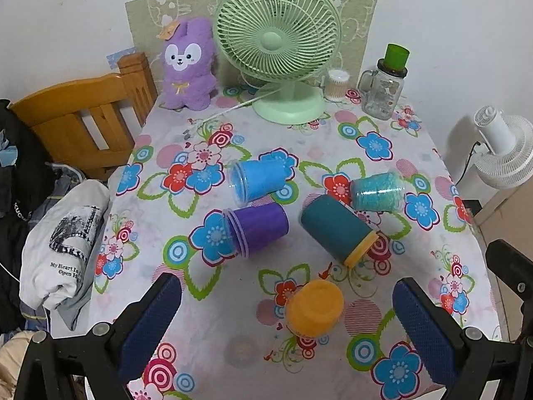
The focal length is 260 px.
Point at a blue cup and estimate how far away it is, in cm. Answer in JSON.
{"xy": [256, 180], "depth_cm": 38.9}
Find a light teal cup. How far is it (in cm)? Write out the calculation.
Location: (377, 191)
Endpoints: (377, 174), (377, 212)
Apparent size = 212 - 174 = 38 px
Physical size ≈ 6.2 cm
Distance from the camera = focal length × physical size / apparent size = 260 × 6.2 / 38 = 42.4 cm
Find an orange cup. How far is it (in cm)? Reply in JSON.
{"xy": [314, 306], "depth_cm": 26.5}
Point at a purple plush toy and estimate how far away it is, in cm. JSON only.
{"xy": [187, 63], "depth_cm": 47.9}
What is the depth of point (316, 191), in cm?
45.1
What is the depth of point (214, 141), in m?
0.512
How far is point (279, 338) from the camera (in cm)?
31.4
